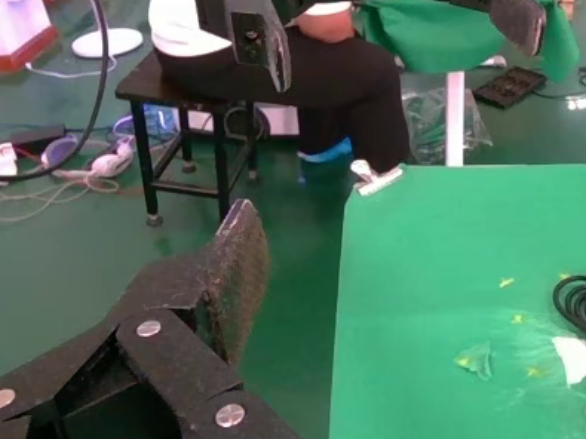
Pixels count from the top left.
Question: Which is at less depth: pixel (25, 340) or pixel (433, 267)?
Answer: pixel (433, 267)

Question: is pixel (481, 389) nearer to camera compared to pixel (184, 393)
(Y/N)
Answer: N

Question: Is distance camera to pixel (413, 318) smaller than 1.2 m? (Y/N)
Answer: Y

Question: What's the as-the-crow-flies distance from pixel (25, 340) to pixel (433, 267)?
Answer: 1.194 m

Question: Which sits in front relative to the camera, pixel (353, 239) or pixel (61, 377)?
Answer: pixel (61, 377)

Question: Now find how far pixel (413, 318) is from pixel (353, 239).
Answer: 0.158 m

